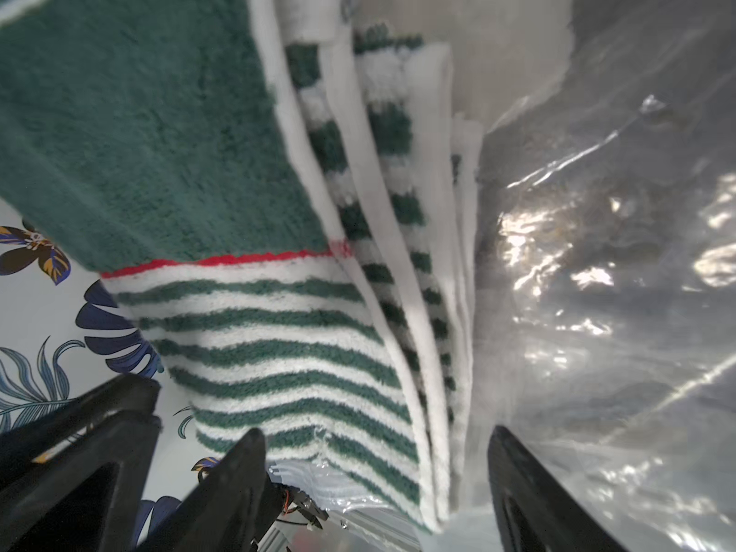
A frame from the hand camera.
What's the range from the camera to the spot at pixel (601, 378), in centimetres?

Roughly 11.2cm.

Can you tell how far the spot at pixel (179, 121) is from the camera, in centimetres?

It's about 8.6cm away.

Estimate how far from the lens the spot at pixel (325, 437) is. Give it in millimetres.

I'd estimate 151mm.

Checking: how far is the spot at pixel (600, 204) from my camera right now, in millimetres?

Around 89mm.

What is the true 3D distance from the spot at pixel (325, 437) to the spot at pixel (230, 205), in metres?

That's roughly 0.110m.

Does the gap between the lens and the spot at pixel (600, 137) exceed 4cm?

Yep.

